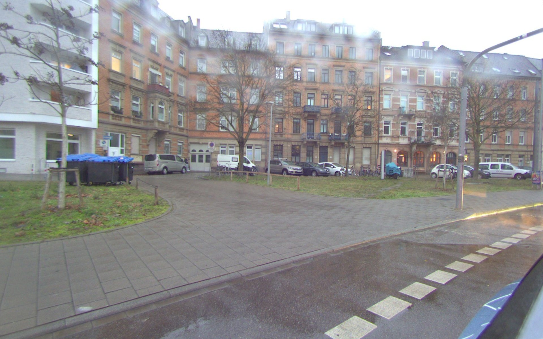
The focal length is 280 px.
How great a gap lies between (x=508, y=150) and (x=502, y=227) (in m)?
46.5

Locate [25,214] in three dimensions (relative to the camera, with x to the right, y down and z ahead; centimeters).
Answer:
(-558, 107, 646)

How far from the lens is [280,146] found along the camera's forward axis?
41862 millimetres

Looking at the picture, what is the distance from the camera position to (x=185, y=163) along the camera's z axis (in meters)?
30.4

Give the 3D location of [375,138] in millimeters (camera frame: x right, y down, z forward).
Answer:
(15292, -3806, 39888)

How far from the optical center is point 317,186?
15.7 metres

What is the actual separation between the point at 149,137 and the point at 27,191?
64.7 ft

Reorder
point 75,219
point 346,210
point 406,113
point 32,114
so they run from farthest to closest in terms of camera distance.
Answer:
1. point 406,113
2. point 32,114
3. point 346,210
4. point 75,219

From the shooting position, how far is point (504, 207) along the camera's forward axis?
10.6 metres

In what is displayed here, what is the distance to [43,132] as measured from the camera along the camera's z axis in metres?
22.1

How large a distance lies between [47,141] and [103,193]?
21705 mm

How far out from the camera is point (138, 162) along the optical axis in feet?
95.0

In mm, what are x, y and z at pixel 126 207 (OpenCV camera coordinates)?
(-3972, 1124, 7882)

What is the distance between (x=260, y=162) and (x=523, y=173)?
92.8 feet

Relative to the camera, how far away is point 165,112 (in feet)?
102

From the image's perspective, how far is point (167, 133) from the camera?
3136 cm

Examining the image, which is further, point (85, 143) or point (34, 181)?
point (85, 143)

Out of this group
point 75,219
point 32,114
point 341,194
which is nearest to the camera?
point 75,219

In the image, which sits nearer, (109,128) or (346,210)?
(346,210)

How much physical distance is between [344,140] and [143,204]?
33.7m

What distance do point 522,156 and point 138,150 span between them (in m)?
56.0

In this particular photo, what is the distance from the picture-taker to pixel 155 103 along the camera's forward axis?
2969 centimetres

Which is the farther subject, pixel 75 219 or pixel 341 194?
pixel 341 194
